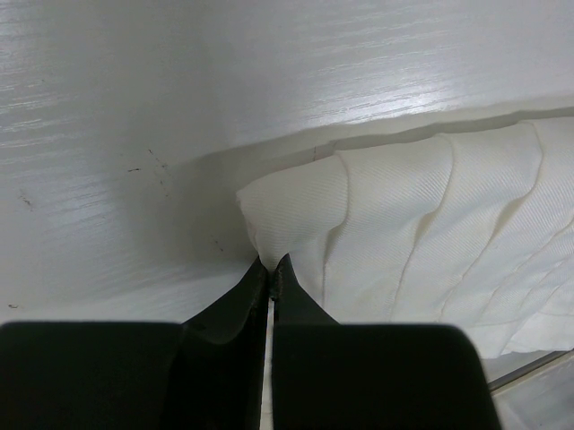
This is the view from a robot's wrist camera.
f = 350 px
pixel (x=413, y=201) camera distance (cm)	13.2
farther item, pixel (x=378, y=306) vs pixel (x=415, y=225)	pixel (x=378, y=306)
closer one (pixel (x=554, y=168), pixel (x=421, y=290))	pixel (x=554, y=168)
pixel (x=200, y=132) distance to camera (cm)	10.9
